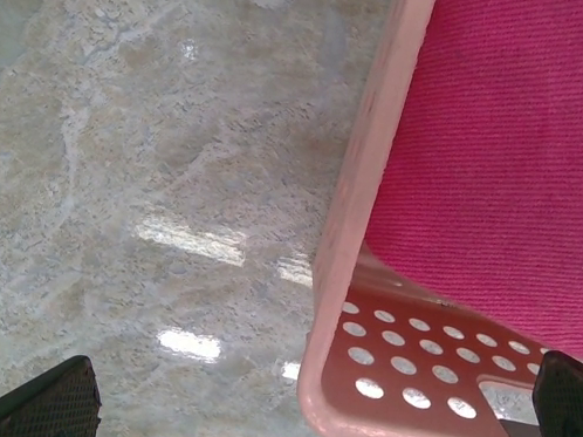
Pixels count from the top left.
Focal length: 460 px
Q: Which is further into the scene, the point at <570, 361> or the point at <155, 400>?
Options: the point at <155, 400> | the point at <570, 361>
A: the point at <155, 400>
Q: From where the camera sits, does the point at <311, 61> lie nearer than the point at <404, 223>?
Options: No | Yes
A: No
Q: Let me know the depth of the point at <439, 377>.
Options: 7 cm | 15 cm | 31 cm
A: 15 cm
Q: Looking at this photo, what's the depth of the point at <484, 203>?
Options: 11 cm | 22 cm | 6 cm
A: 11 cm
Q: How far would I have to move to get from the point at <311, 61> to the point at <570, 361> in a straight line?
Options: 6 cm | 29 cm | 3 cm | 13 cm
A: 13 cm
